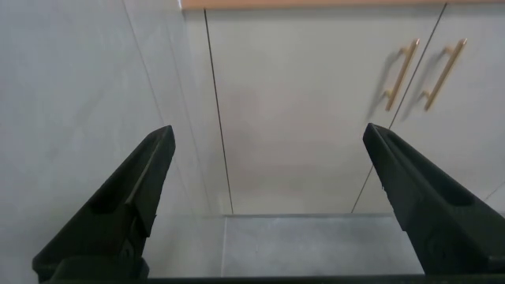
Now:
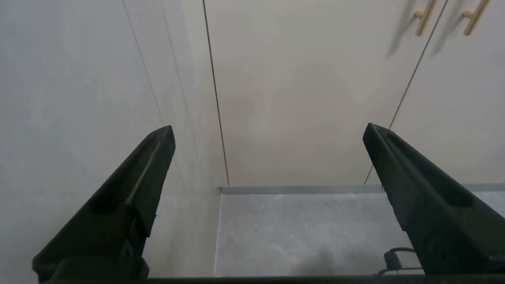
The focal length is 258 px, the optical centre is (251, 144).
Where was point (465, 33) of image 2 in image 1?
[425, 108]
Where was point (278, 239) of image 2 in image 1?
[276, 260]
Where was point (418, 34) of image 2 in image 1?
[387, 109]
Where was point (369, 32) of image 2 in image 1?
[348, 107]
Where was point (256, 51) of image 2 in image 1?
[256, 121]
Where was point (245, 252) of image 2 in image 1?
[247, 272]
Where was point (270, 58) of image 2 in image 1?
[268, 125]
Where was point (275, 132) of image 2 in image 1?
[273, 176]
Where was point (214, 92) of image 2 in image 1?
[222, 148]
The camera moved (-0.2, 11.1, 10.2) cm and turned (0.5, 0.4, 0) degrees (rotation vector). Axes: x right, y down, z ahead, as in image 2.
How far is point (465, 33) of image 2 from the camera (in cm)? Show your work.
Match in image 1: (425, 108)
Lens distortion: small
Corrected for the turn = (425, 108) rotated by (-0.5, -0.4, 0) degrees = (422, 110)
Parallax in y = 110 - 33 = 77 px
Pixels from centre = 110 - 144 = -34 px
Depth = (focal length · move down - pixels from centre · move ahead) / parallax = (258 · 11.1 - (-34) · 10.2) / 77 = (2863.8 - (-346.8)) / 77 = 3210.6 / 77 = 41.7 cm
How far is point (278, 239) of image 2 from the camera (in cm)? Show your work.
Match in image 1: (276, 260)
Lens distortion: small
Corrected for the turn = (276, 260) rotated by (-0.5, -0.4, 0) degrees = (274, 263)
Parallax in y = 263 - 239 = 24 px
Pixels from centre = 263 - 144 = 119 px
Depth = (focal length · move down - pixels from centre · move ahead) / parallax = (258 · 11.1 - 119 · 10.2) / 24 = (2863.8 - 1213.8) / 24 = 1650 / 24 = 68.8 cm
